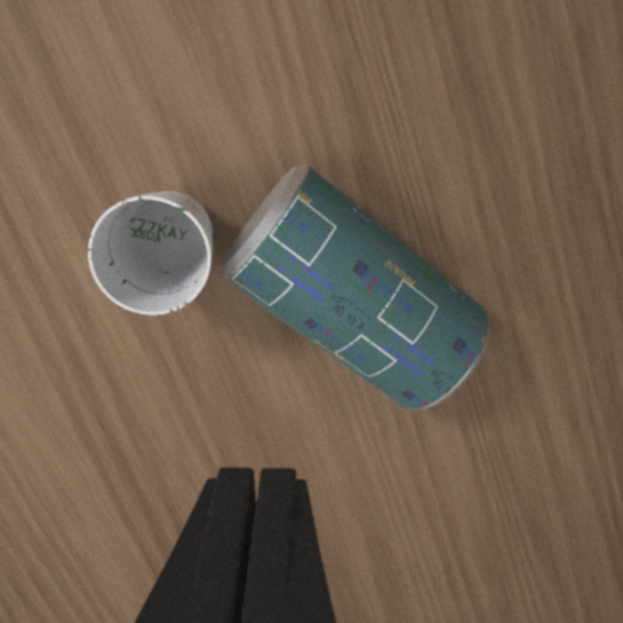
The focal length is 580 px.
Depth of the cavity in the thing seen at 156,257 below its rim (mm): 67
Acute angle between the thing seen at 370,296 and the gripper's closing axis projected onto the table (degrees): 38
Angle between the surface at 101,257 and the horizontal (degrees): 88
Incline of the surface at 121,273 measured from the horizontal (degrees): 87
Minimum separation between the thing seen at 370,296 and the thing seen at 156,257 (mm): 6
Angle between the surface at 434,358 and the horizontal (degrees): 0
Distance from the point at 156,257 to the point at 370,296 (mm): 119
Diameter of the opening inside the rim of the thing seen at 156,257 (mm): 47
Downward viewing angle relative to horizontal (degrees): 73
